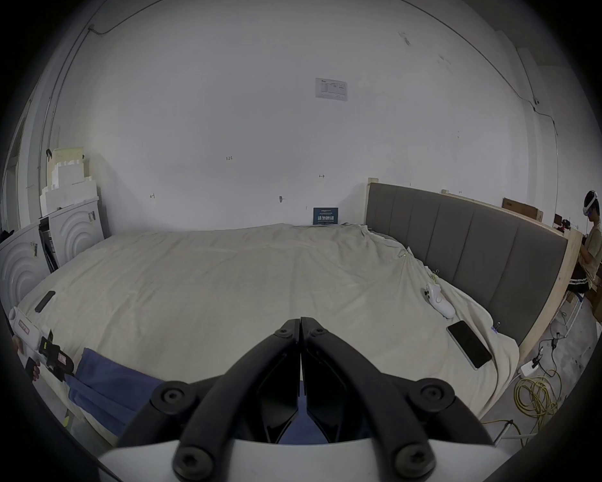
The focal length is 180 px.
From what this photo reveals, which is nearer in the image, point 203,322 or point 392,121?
point 203,322

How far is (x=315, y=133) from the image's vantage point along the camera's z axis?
106.5cm

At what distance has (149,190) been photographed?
1024 millimetres

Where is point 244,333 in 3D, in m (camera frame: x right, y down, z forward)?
(-0.130, 0.211, 0.374)

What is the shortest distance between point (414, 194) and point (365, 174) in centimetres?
58.4

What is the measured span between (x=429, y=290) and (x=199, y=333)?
0.62 metres

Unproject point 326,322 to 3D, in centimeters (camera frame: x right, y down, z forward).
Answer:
(6.1, 19.6, 41.1)

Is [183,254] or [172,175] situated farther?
[172,175]

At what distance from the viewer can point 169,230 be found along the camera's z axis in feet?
3.76

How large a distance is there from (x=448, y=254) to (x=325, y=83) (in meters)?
1.25

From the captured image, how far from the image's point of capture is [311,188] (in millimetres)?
1190

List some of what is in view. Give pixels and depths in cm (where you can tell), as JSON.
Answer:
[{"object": "dark slab", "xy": [44, 300]}, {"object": "grey headboard", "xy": [463, 247], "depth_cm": 42.5}, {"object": "phone", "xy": [469, 344]}, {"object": "shirt", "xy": [108, 385]}, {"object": "white controller", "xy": [438, 299], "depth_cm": 40.8}]

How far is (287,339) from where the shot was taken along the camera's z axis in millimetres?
79

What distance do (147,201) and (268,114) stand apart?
1.08m

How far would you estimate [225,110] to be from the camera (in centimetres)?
93.2

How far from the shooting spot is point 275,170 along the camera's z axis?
1120mm

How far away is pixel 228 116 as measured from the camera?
0.95 meters

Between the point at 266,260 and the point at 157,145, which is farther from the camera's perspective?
the point at 157,145
